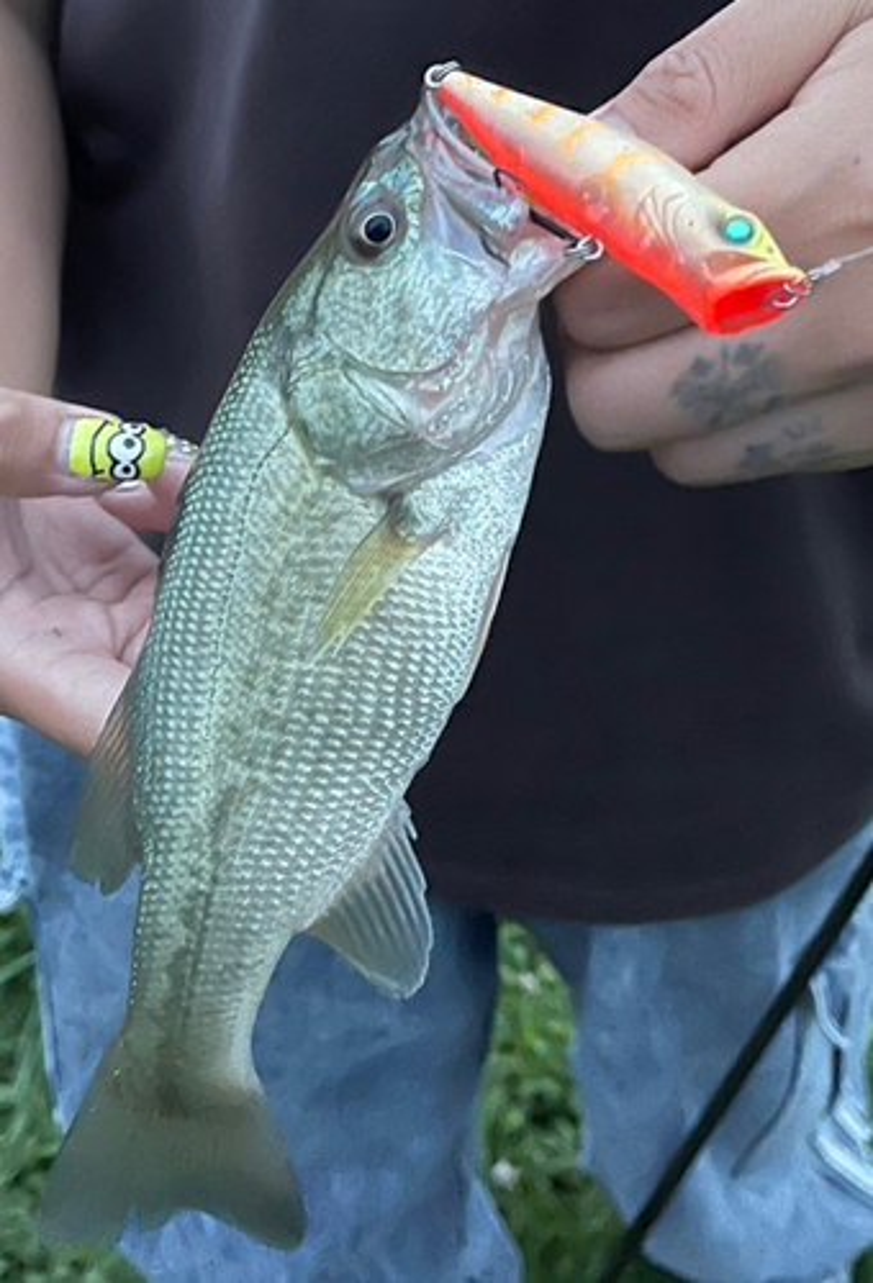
Question: Would the fish at pixel <309, 673> be farther from the viewpoint than the hook attached to lure at pixel <630, 201>? Answer yes or no.
Answer: Yes.

Question: Would the spot at <381, 391> be farther from the viewpoint than the spot at <476, 850>? Answer yes or no.
Answer: No.

Question: Distance of the spot at <735, 896> from the lens? No need to be exact.
Answer: 64 centimetres.

Question: What's the depth to the spot at <16, 127>? No need to be exact.
Answer: 62 centimetres.

Question: Compute the norm of the vector from the hook attached to lure at pixel <630, 201> to the fish at pixel <309, 673>. No need to be exact.
Answer: 13 centimetres.

